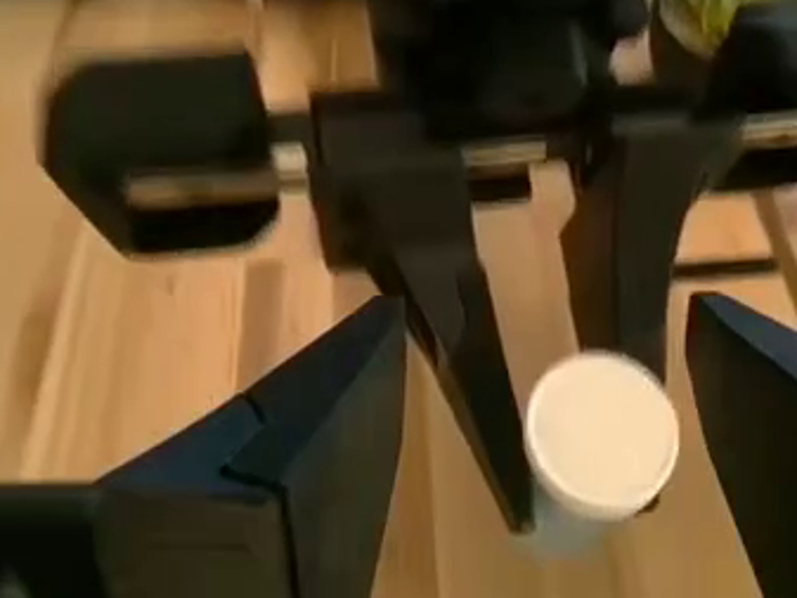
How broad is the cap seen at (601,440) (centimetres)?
2.7 cm
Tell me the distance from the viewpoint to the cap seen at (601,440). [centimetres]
13.2 cm
